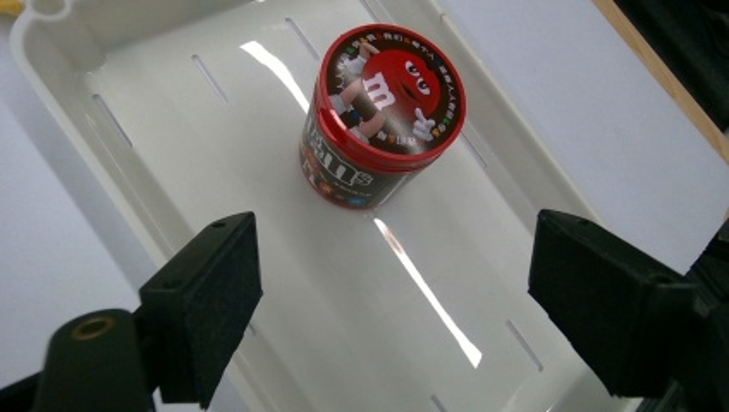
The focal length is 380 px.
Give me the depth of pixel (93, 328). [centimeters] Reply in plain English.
6.2cm, roughly.
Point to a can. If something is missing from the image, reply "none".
(384, 117)
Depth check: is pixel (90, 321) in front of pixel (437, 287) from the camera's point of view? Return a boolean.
true
